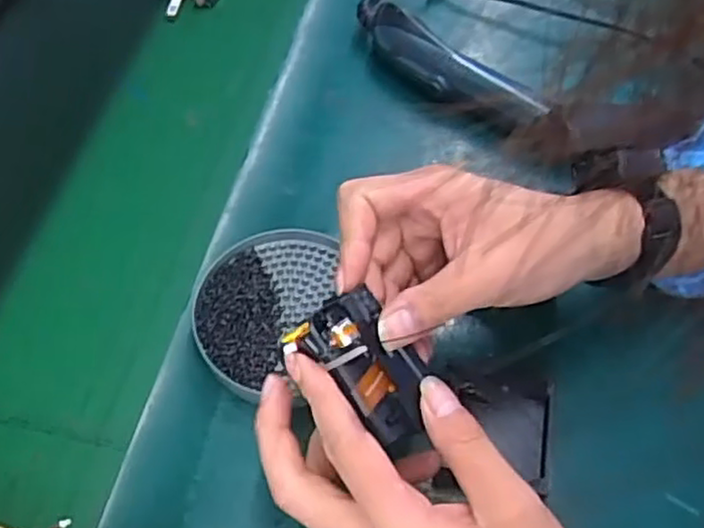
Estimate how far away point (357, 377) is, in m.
0.316
